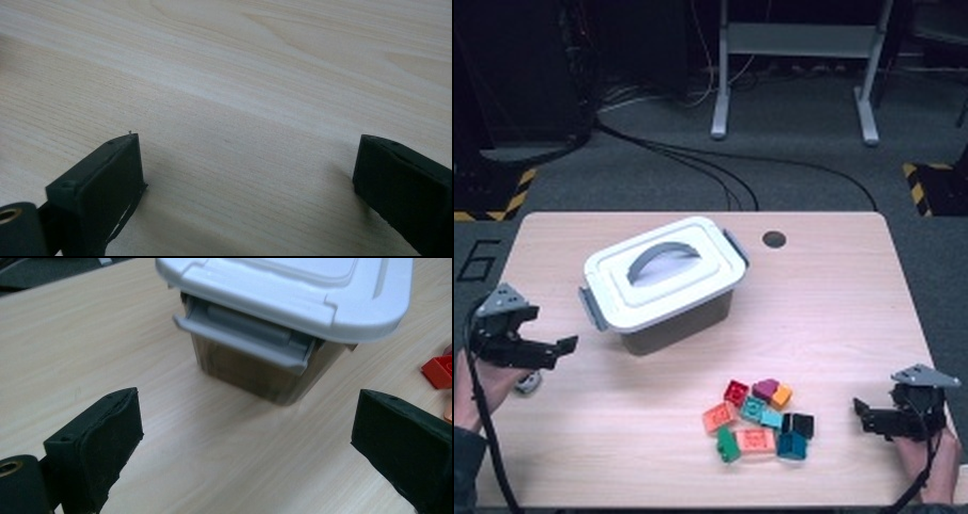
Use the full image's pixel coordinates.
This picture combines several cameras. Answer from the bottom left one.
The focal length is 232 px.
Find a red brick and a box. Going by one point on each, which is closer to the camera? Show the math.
Red brick: pixel (439, 371), depth ~ 25.8 cm
Box: pixel (277, 338), depth ~ 15.7 cm
Depths: 15.7 < 25.8
Closer: box
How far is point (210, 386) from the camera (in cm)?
25.6
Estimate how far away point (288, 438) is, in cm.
22.6
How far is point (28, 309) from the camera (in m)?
0.31
